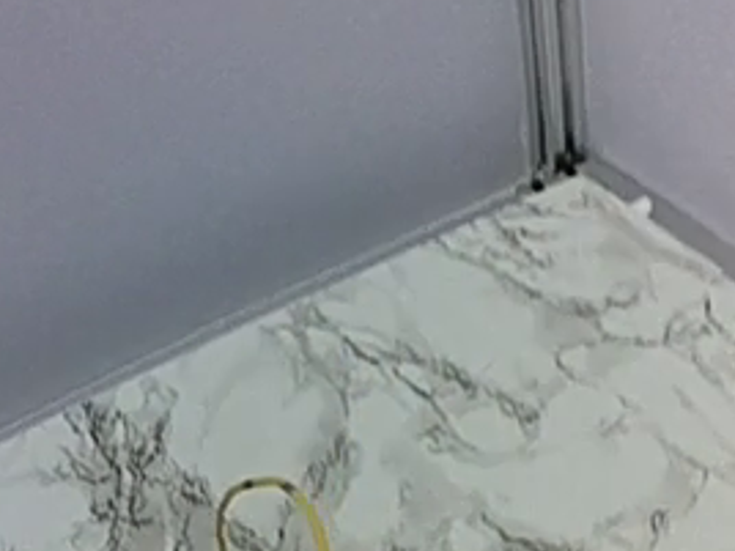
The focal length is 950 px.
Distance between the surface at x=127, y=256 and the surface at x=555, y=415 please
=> about 28 cm
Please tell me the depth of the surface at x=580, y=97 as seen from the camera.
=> about 66 cm
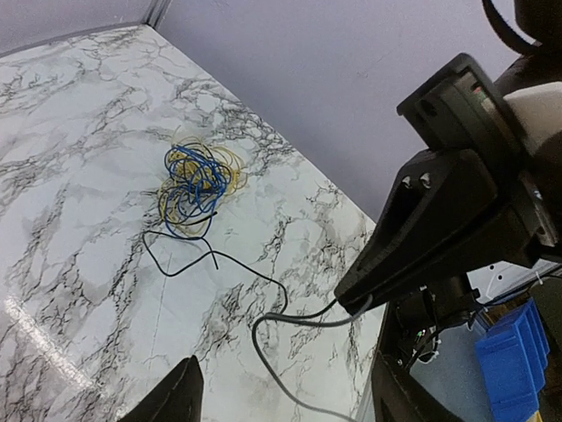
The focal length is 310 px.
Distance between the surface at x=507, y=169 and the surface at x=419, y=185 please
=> about 5 cm
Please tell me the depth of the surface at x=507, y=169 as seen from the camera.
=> about 9 cm
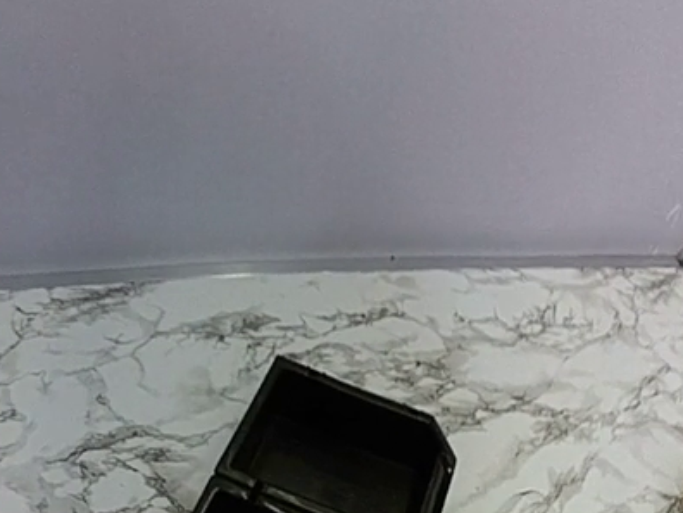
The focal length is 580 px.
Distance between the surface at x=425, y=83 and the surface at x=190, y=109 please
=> about 23 cm
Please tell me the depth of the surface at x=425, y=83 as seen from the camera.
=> about 57 cm
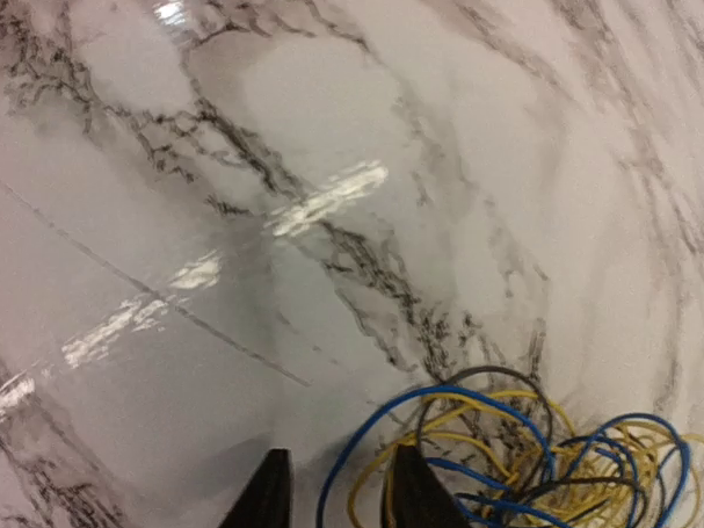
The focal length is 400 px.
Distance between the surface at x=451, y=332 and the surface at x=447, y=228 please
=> about 3 cm
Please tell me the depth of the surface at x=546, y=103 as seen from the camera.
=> about 13 cm
